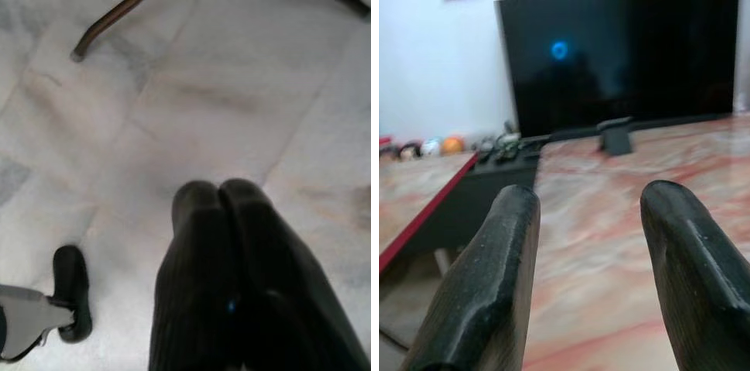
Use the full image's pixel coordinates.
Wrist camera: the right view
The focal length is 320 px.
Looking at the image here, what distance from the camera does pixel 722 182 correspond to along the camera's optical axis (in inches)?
18.41

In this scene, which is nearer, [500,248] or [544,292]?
[500,248]

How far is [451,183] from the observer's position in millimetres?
722

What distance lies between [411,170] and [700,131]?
0.769 metres

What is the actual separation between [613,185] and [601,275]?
0.814 feet

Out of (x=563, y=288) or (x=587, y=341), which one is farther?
(x=563, y=288)

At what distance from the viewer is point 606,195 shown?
484mm

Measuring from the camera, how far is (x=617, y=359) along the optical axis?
21.0 centimetres

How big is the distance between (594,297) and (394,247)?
0.327 m

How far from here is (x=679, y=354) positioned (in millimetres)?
72

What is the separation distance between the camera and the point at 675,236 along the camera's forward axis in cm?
7.3

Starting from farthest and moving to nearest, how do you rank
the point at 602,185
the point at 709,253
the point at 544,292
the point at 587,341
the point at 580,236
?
the point at 602,185 → the point at 580,236 → the point at 544,292 → the point at 587,341 → the point at 709,253

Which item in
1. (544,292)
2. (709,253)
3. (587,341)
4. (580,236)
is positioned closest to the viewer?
(709,253)

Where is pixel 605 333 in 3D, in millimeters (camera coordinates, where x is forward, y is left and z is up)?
(232, -30, -110)

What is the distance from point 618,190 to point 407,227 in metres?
0.339

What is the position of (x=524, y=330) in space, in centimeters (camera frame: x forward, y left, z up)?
(7.0, 0.9, -3.2)

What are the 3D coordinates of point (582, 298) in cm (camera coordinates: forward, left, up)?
(27.2, -1.6, -9.8)

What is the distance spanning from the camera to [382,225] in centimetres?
50.7

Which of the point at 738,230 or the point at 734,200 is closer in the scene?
the point at 738,230

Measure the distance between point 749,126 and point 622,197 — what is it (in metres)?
0.526

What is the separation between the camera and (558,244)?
0.364 metres

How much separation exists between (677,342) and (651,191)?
0.142 ft

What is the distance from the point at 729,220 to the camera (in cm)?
36.2
